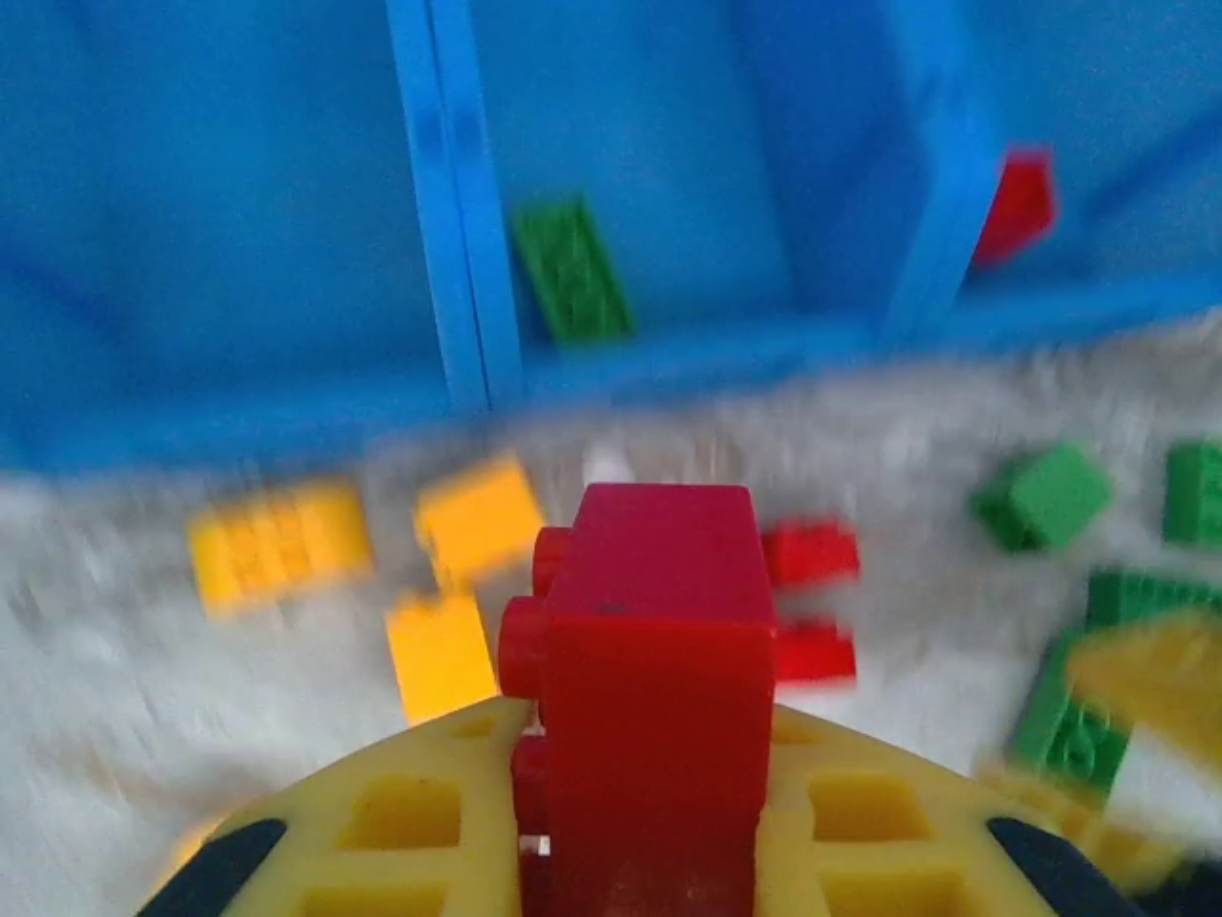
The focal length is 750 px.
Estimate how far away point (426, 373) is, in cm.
25.3
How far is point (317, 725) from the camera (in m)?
0.277
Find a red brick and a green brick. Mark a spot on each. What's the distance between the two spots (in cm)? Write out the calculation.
Red brick: pixel (650, 650), depth ≈ 5.9 cm
Green brick: pixel (573, 268), depth ≈ 29.9 cm
Gap in the image plane ≈ 9.4 cm
Depth gap = 29.9 - 5.9 = 24.0 cm
Straight-line distance = sqrt(gap in the image plane^2 + depth gap^2) = sqrt(9.4^2 + 24.0^2) = 25.8 cm
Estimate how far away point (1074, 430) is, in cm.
34.0
